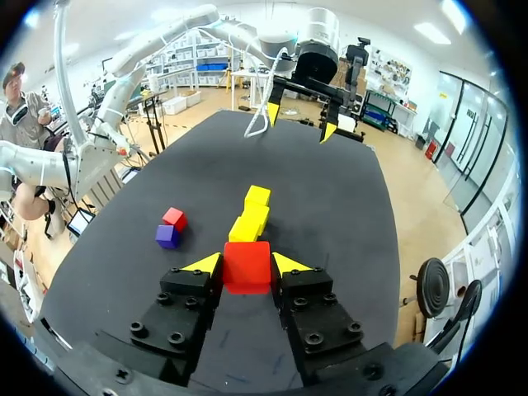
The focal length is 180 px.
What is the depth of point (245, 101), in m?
3.097
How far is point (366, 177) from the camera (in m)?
0.438
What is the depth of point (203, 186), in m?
0.381
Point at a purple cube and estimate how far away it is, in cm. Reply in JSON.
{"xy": [167, 235], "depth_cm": 25.6}
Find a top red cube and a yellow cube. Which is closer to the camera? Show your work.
Top red cube: pixel (175, 218), depth ≈ 28.2 cm
Yellow cube: pixel (244, 231), depth ≈ 20.7 cm
Depths: 20.7 < 28.2
Answer: yellow cube
